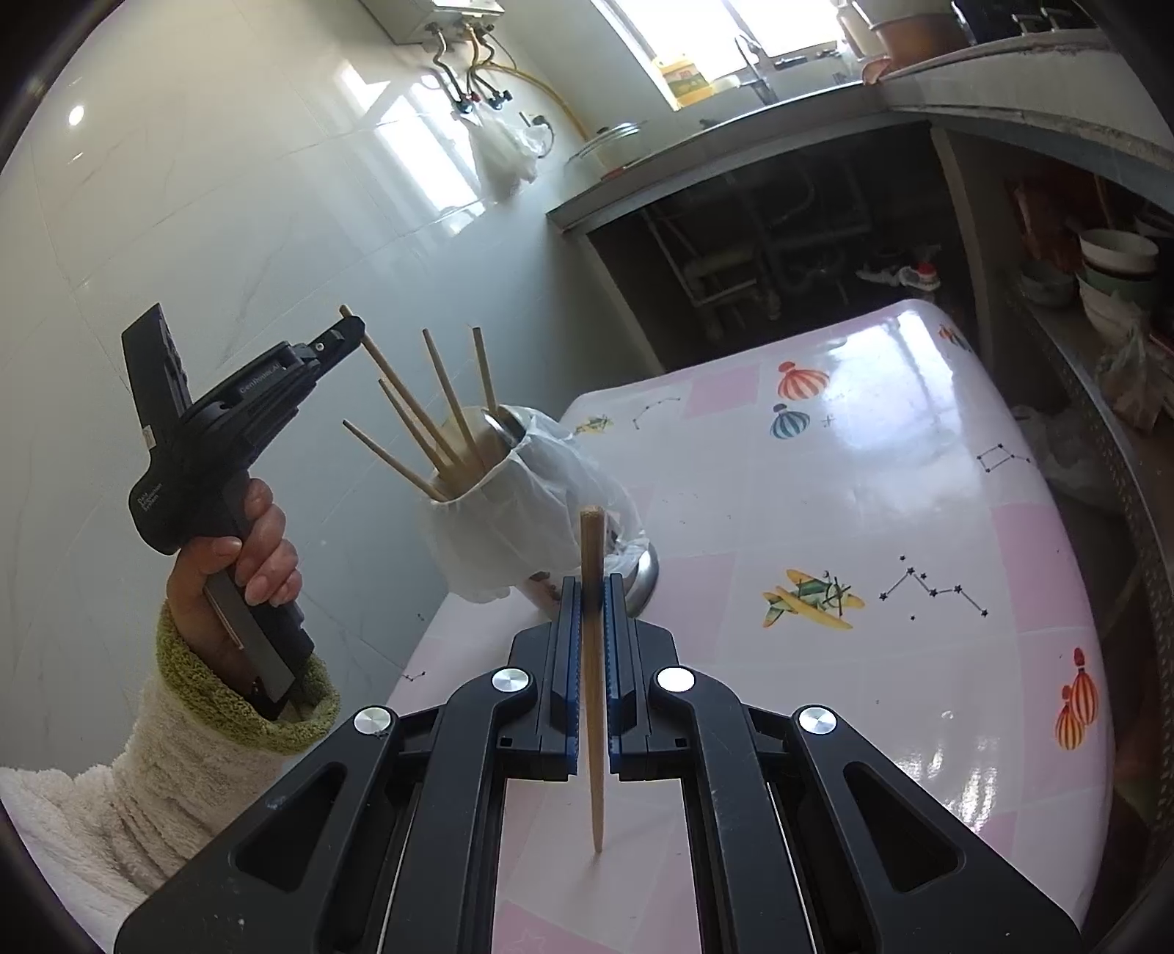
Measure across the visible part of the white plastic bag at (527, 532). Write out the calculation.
Actual size ≈ 13.6 cm
Edges: (463, 597), (596, 464)
Size in the image = √((596 - 463)² + (597 - 464)²) = 188 px
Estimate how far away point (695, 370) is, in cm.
60.6
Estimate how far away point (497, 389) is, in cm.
92.5
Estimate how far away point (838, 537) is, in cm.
29.4
